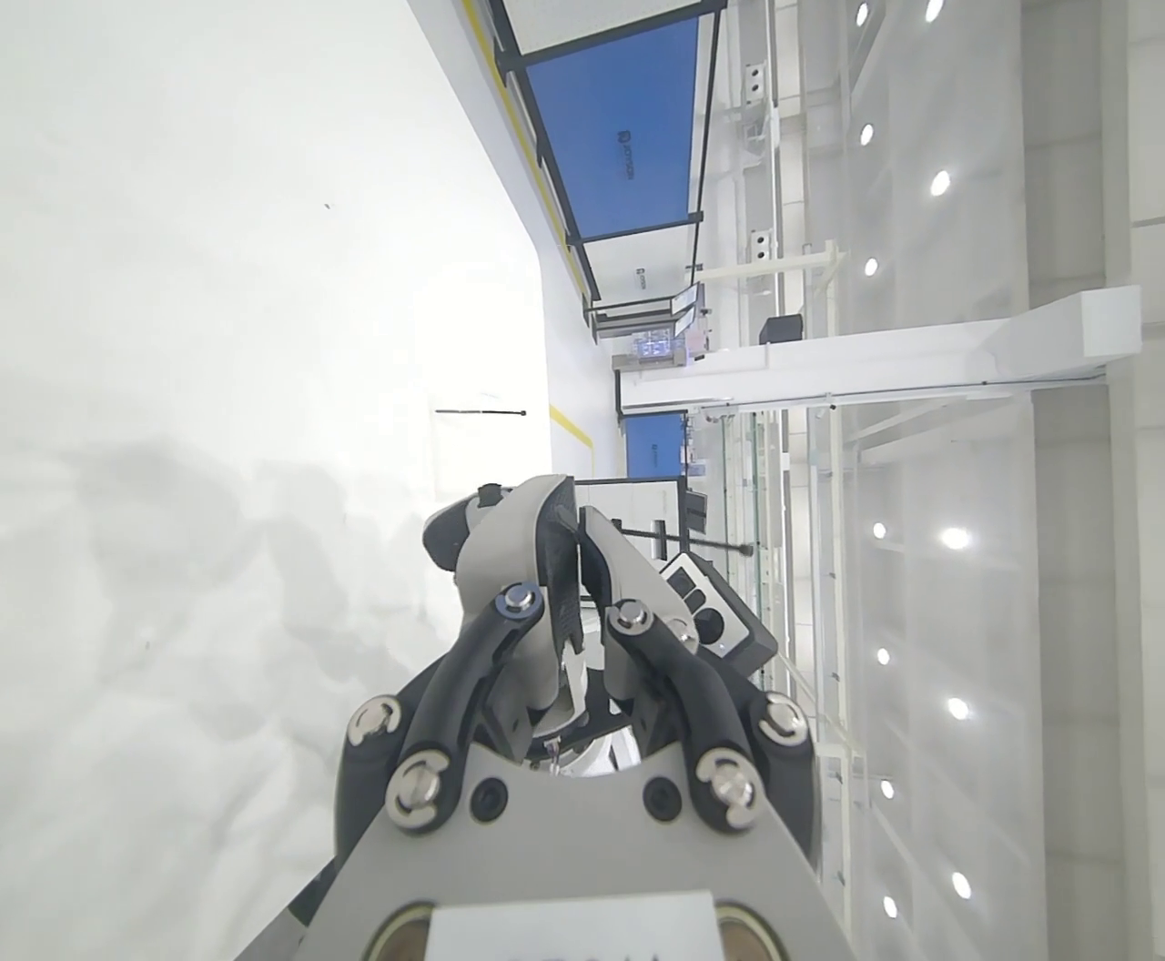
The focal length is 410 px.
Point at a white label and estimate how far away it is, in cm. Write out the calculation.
Position in the image: (644, 925)
Edge pixels: (430, 926), (716, 926)
Size in the image = 716 − 430 = 286 px
Actual size ≈ 3.3 cm
Distance = focal length × actual size ÷ size in the image = 410 × 3.3 ÷ 286 = 4.7 cm
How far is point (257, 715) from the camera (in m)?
0.185
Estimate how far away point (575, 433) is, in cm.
305.0
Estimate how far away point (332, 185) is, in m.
0.239
